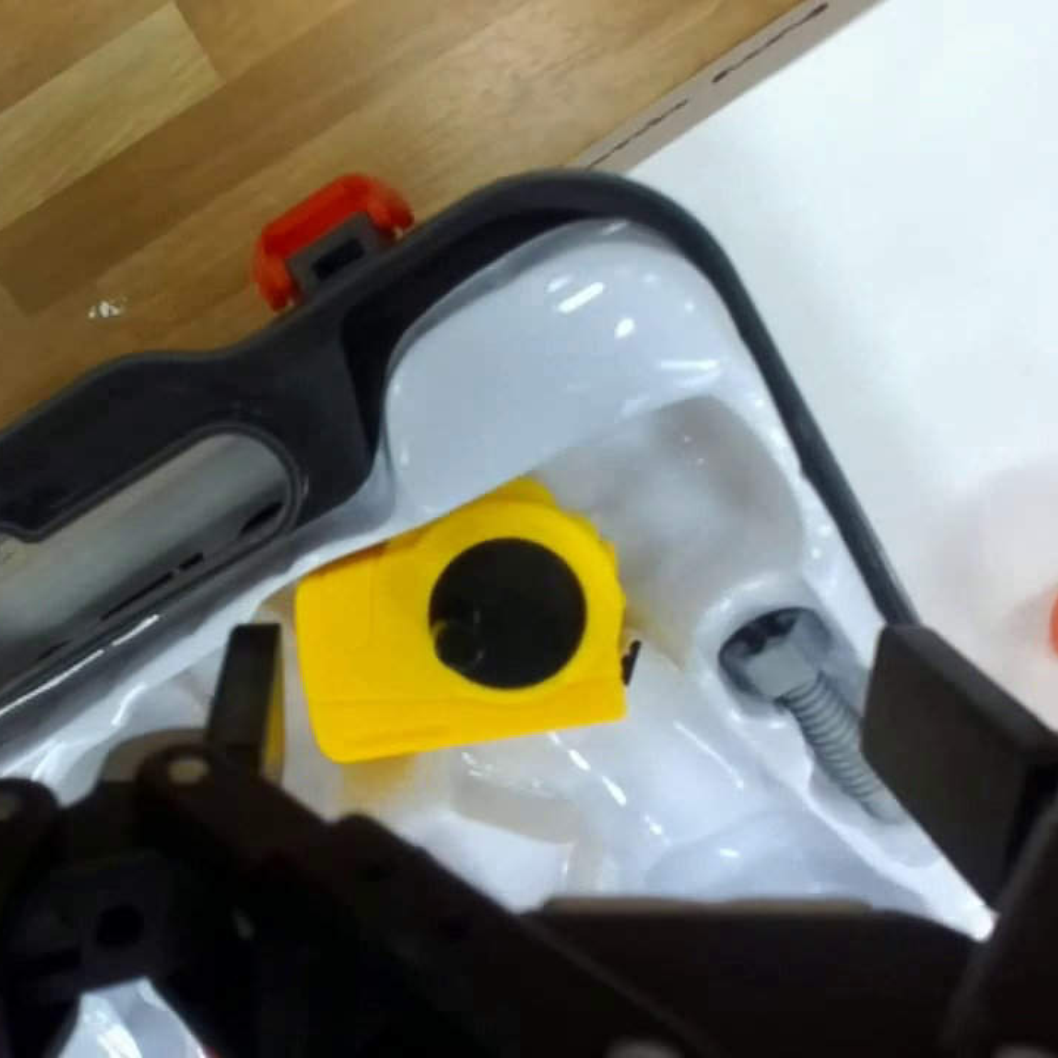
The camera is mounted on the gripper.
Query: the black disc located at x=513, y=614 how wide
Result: 1.2 inches
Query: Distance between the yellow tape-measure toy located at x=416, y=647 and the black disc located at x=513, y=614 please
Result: 0.7 inches
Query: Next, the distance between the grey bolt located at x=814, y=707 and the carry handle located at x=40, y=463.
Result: 6.0 inches
